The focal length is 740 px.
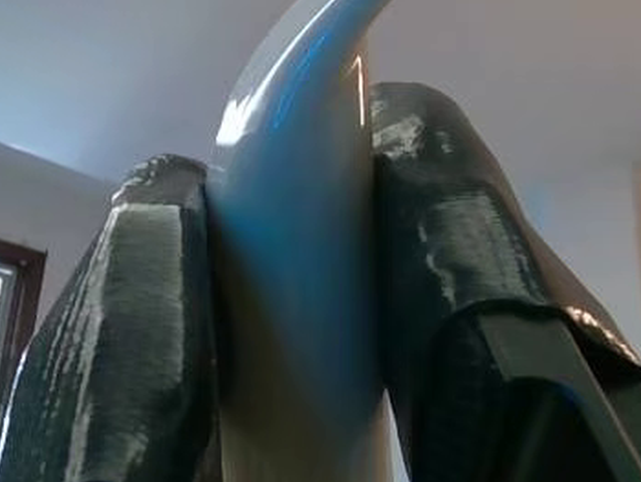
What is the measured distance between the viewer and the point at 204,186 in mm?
74

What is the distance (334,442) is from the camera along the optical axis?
8.0 cm

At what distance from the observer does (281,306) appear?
77 mm

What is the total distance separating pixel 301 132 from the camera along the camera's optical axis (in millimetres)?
71

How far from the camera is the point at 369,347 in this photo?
0.262 feet

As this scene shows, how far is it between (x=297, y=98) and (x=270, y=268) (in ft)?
0.057

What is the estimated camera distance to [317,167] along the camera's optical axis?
0.072m

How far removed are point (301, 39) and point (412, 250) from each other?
23mm

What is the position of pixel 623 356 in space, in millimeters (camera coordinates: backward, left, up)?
(-81, -31, -12)

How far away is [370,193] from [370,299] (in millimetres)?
11

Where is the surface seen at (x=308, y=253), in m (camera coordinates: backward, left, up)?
(-0.074, 0.001, -0.001)

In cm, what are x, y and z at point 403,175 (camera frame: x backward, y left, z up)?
(-7.2, -0.8, 0.6)

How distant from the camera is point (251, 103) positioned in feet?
0.234

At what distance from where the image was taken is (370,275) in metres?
0.077

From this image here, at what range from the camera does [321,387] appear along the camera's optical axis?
0.260 feet
